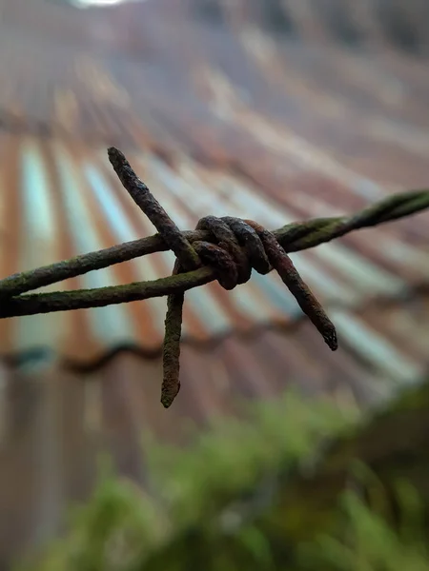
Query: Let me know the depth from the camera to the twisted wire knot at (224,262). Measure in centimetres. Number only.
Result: 10.1
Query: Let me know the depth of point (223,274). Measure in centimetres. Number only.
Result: 10.2
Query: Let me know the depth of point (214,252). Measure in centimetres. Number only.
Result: 10.1
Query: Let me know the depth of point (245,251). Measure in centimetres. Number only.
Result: 10.3
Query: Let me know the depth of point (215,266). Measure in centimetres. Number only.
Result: 10.1
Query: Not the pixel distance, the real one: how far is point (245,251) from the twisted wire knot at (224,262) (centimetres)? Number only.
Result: 0.3
